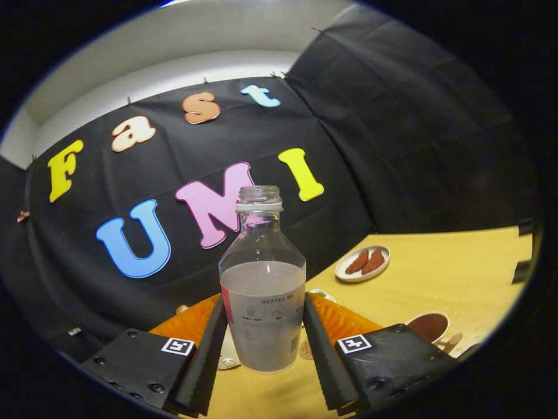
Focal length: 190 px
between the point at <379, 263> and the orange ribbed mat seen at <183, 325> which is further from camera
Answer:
point at <379, 263>
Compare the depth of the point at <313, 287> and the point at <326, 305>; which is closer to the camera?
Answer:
point at <326, 305>
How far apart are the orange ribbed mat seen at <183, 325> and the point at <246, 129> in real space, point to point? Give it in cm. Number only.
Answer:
97.5
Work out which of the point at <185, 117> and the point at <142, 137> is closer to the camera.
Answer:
point at <142, 137>
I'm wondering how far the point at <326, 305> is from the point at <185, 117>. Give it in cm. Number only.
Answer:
103.4
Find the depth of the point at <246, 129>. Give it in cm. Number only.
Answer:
88.3
